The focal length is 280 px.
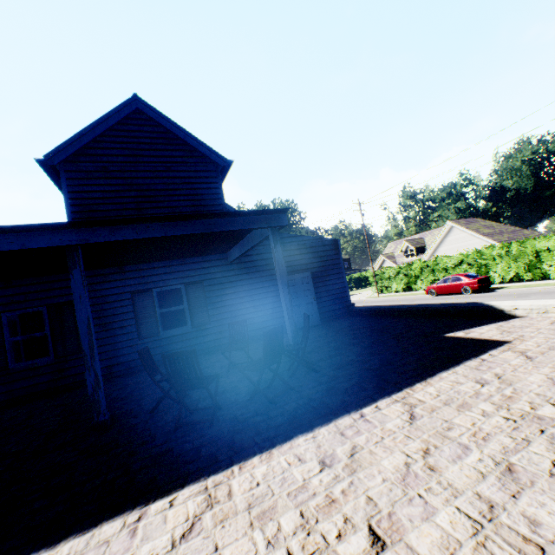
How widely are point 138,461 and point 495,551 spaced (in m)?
3.51

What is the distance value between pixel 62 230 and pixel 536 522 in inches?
248

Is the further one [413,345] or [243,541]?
[413,345]

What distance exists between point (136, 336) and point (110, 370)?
1.24 metres

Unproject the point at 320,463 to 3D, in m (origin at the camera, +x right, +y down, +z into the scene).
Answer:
(0.42, 1.81, 2.69)

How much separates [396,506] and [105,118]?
1181 cm

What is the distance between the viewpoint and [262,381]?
5.49 metres

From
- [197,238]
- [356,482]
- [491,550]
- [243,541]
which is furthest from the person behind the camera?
[197,238]

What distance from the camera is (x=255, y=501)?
2.36 m

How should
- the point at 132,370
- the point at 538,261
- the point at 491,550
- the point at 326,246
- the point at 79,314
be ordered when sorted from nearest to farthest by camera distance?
the point at 491,550, the point at 79,314, the point at 132,370, the point at 326,246, the point at 538,261

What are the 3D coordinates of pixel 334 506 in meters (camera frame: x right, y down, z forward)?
(0.44, 1.78, 2.15)

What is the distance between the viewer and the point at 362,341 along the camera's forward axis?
721cm

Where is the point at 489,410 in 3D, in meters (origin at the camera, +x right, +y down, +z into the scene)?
(2.31, 1.45, 3.03)

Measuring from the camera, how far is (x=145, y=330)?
9336 millimetres

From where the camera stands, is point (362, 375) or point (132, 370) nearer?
point (362, 375)

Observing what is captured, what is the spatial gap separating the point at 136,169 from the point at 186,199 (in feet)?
6.28

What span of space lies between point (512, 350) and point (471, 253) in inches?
983

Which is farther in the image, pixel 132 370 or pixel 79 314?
pixel 132 370

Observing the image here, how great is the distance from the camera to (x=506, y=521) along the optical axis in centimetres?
178

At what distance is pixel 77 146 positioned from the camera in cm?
876

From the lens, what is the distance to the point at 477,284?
2097 cm

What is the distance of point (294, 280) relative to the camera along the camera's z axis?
1158 cm

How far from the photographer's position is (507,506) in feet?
6.15
